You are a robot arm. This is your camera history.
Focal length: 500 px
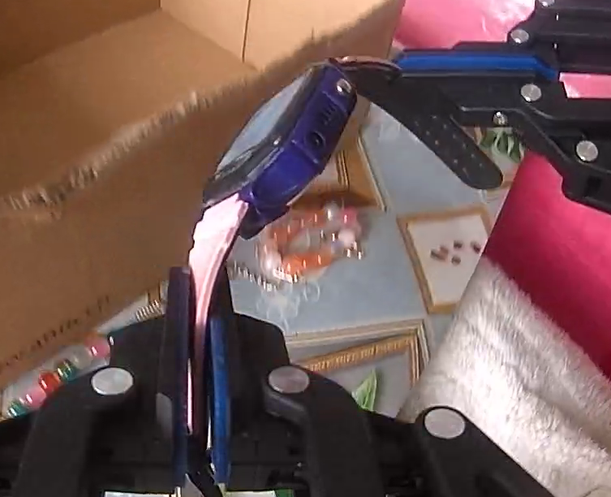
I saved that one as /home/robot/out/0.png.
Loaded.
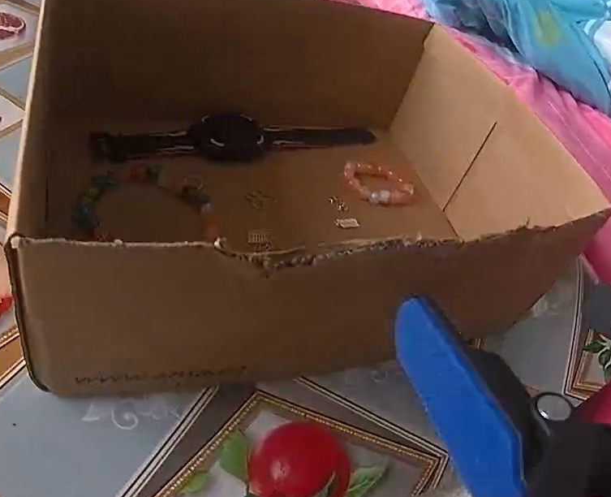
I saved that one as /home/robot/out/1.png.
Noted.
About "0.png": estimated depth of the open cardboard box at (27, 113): 28.7 cm
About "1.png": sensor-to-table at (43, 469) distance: 18.1 cm
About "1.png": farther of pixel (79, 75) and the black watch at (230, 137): the black watch at (230, 137)
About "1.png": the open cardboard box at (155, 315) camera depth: 16.7 cm
